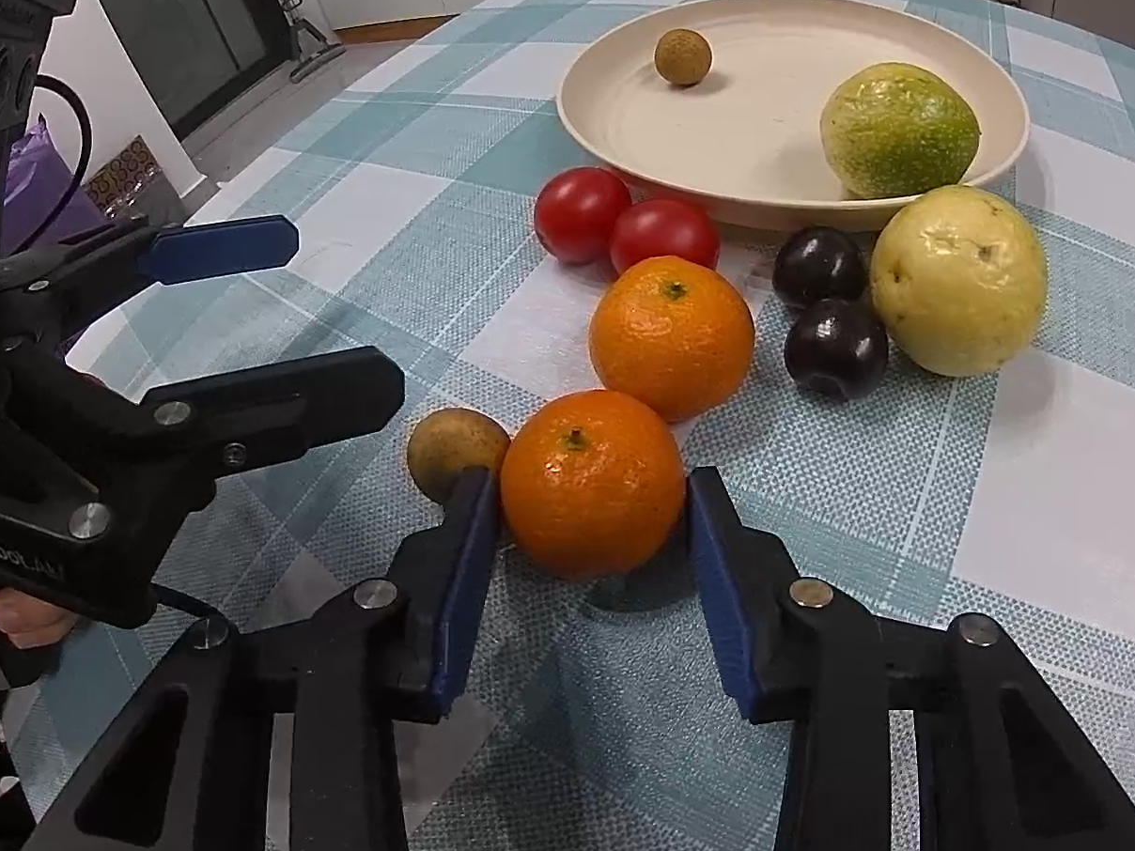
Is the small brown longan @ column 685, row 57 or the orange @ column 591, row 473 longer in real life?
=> orange
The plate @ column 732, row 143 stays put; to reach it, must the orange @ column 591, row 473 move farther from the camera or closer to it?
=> farther
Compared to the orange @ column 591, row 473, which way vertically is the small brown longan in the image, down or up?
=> up
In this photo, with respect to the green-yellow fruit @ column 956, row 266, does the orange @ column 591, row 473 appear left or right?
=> left
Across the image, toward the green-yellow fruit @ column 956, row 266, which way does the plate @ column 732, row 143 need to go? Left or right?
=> right
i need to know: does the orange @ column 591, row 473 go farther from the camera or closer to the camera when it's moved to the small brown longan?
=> farther
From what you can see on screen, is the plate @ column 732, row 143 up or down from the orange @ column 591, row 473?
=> up
